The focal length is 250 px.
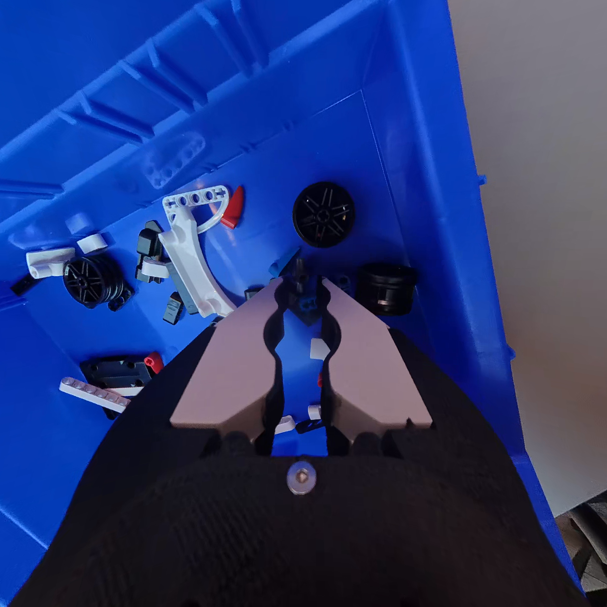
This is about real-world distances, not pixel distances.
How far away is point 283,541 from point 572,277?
0.191 metres

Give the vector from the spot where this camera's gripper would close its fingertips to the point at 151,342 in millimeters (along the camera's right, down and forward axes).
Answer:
(-111, 43, 34)

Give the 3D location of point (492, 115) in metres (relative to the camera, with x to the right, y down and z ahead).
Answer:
(0.089, -0.088, 0.120)

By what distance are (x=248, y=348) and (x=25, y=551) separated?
8.37 inches

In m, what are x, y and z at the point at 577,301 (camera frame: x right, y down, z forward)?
(0.158, -0.001, 0.147)

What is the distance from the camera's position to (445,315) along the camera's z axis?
0.405ft

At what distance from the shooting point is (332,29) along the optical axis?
75mm

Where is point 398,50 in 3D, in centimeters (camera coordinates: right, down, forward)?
(2.9, -7.8, 7.8)

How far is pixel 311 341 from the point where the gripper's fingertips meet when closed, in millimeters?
41

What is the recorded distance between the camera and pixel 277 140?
5.11 inches

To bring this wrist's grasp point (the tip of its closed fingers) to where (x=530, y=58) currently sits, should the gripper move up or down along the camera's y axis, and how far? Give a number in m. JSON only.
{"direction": "up", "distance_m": 0.092}

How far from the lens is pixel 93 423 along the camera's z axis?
20.3 centimetres

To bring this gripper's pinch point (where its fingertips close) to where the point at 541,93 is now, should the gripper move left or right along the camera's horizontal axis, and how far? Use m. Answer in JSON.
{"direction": "right", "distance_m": 0.107}

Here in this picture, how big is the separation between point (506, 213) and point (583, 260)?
0.169ft

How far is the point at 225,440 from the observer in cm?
6.0

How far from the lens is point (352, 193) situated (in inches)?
5.34

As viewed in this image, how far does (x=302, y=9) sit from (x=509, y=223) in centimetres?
13.5

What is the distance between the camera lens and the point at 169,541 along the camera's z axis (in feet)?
0.138

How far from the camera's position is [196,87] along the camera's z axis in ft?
0.258

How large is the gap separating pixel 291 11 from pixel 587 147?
0.147 metres

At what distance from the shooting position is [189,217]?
0.136m

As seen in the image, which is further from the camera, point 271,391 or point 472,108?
point 472,108

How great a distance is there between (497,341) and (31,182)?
0.189m

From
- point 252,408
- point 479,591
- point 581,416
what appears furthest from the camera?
point 581,416

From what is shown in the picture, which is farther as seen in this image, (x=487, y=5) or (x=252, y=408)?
(x=487, y=5)

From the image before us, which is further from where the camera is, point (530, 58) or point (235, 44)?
point (530, 58)

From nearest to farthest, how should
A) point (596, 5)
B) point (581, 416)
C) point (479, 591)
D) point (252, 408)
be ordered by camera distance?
point (479, 591) < point (252, 408) < point (596, 5) < point (581, 416)
